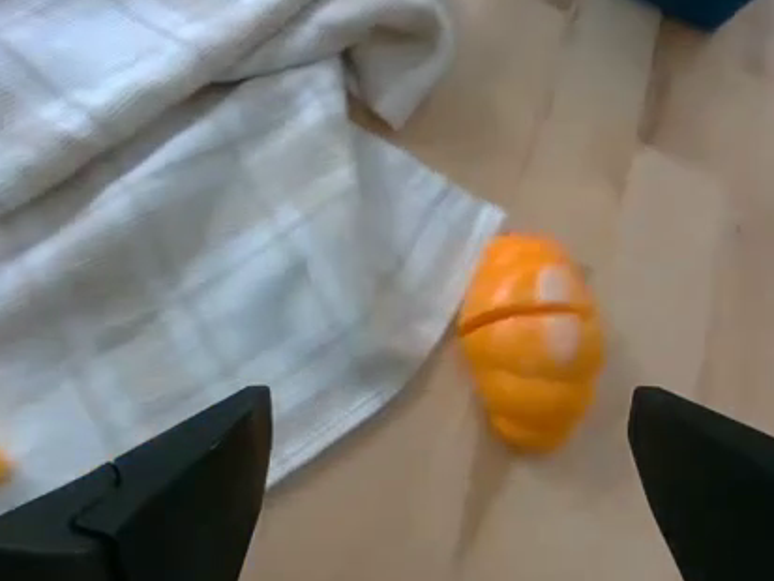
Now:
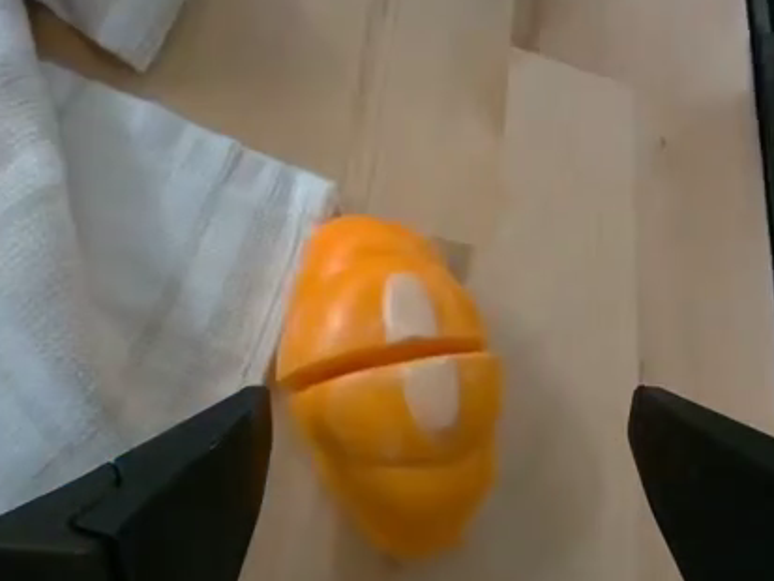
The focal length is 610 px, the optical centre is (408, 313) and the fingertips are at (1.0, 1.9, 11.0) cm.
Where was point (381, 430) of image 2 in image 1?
[525, 354]
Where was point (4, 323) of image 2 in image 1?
[320, 258]
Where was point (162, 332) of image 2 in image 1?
[393, 285]
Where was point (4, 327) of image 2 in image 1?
[320, 260]
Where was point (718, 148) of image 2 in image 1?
out of view
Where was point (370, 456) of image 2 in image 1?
[514, 370]
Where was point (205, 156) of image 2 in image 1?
[428, 186]
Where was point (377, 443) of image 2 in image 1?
[520, 362]
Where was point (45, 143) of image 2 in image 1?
[352, 164]
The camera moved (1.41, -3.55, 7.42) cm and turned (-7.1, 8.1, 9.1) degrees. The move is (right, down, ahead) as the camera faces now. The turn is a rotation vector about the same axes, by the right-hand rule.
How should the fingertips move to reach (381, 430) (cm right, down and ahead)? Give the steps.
Match in image 1: (525, 354)
Lens distortion: small
Corrected for the turn = (525, 354) rotated by (7.1, -8.1, -9.1) degrees = (437, 267)
Disparity in y = 267 − 430 = -163 px
Pixels from centre = 267 − 313 = -46 px
Depth = (focal length × move down − pixels from centre × move ahead) ÷ disparity = (610 × (-3.55) − (-46) × 7.42) ÷ (-163) = (-2165.5 − (-341.32)) ÷ (-163) = -1824.18 ÷ (-163) = 11.2 cm
Right of the camera = (x − centre x) × depth ÷ focal length = (381 − 408) × 11.2 ÷ 610 = -0.5 cm
Down from the camera = (y − centre y) × depth ÷ focal length = (430 − 313) × 11.2 ÷ 610 = 2.1 cm
From the fingertips = (right, down, depth) − fingertips = (-0.5, 2.1, 11.2) − (1.0, 1.9, 11.0) = (-1.5, 0.2, 0.2) cm
Is that point where the fingertips would close? yes
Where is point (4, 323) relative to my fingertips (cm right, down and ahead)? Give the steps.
Match in image 1: (320, 258)
Lens distortion: small
Corrected for the turn = (320, 258) rotated by (7.1, -8.1, -9.1) degrees = (213, 200)
Disparity in x = 213 − 4 = 209 px
Pixels from centre = 213 − 408 = -195 px
Depth = (focal length × move right − pixels from centre × move ahead) ÷ disparity = (610 × 1.41 − (-195) × 7.42) ÷ 209 = (860.1 − (-1446.9)) ÷ 209 = 2307 ÷ 209 = 11.0 cm
Right of the camera = (x − centre x) × depth ÷ focal length = (4 − 408) × 11.0 ÷ 610 = -7.3 cm
Down from the camera = (y − centre y) × depth ÷ focal length = (323 − 313) × 11.0 ÷ 610 = 0.2 cm
From the fingertips = (right, down, depth) − fingertips = (-7.3, 0.2, 11.0) − (1.0, 1.9, 11.0) = (-8.3, -1.7, 0.0) cm
Is that point where the fingertips would close? no
